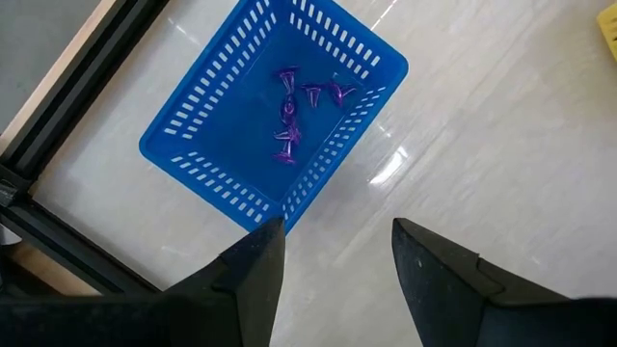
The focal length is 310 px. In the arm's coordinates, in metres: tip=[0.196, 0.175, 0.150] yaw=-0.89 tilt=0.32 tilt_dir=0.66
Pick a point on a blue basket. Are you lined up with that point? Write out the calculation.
Blue basket: at (208, 143)
Where the gripper would land: (322, 194)
Offset right in the image ≈ -0.093 m
Offset up in the image ≈ 0.043 m
Image right, in the arm's axes = (cos(yaw), sin(yaw)) = (cos(-0.89), sin(-0.89)) = (0.629, -0.777)
Image up, in the arm's axes = (-sin(yaw), cos(yaw)) = (0.777, 0.629)
Move = offset right * image right + offset up * image up = -0.093 * (0.629, -0.777) + 0.043 * (0.777, 0.629) = (-0.025, 0.099) m
New position = tip + move = (0.196, 0.175) + (-0.025, 0.099) = (0.171, 0.274) m
Length of the move = sqrt((-0.025)^2 + 0.099^2) = 0.102 m
Lined up (within 0.02 m)? 0.102 >= 0.02, so no
